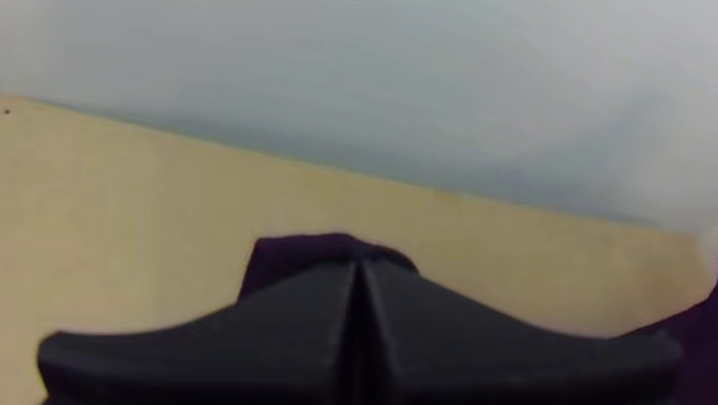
Q1. Looking at this photo, is the spot at pixel (x=564, y=276) or the spot at pixel (x=668, y=262) farther from where the picture was taken?
A1. spot at pixel (x=668, y=262)

Q2. Looking at this photo, is the spot at pixel (x=339, y=188) or the spot at pixel (x=149, y=158) farther from where the picture was taken?
A2. spot at pixel (x=339, y=188)

Q3. Looking at this photo, is the spot at pixel (x=220, y=171) or the spot at pixel (x=44, y=173) farther from where the picture was taken?
A3. spot at pixel (x=220, y=171)

Q4. i need the depth for the spot at pixel (x=684, y=3)
Answer in inches. Just the number.
A4. 18.2

Q5. The spot at pixel (x=220, y=171) to the spot at pixel (x=684, y=3), how far (inches)? Just the number.
A5. 24.5

